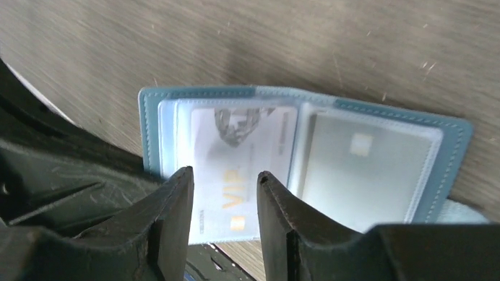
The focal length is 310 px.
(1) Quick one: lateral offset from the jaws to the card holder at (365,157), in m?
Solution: 0.071 m right
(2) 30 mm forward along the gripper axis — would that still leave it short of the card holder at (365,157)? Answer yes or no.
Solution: no
